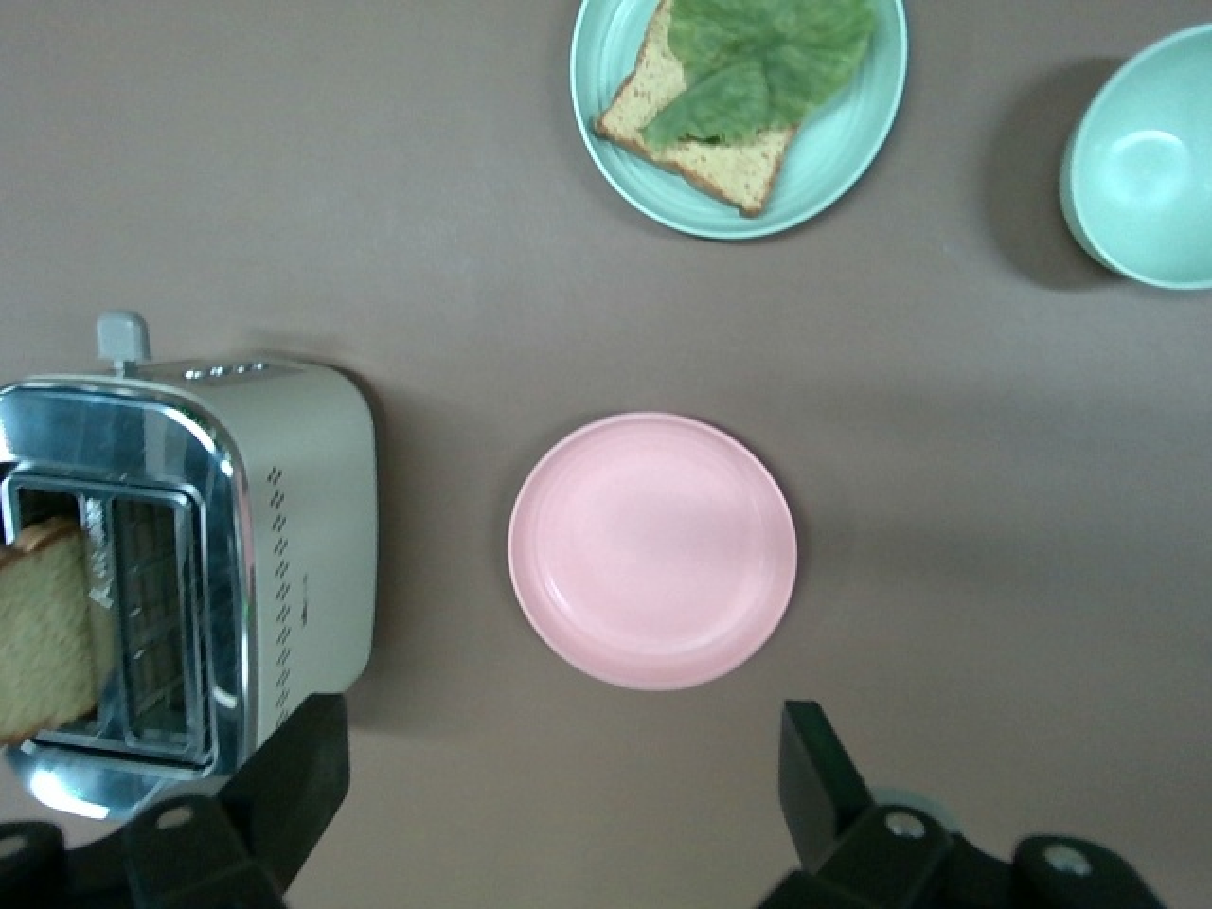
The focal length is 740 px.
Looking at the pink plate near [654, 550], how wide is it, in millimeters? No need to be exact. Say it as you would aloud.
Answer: one hundred ninety-eight millimetres
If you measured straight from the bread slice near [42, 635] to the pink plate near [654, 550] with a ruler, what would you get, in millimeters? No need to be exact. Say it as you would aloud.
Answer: three hundred fifty-seven millimetres
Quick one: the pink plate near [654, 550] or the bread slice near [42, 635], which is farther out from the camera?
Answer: the pink plate
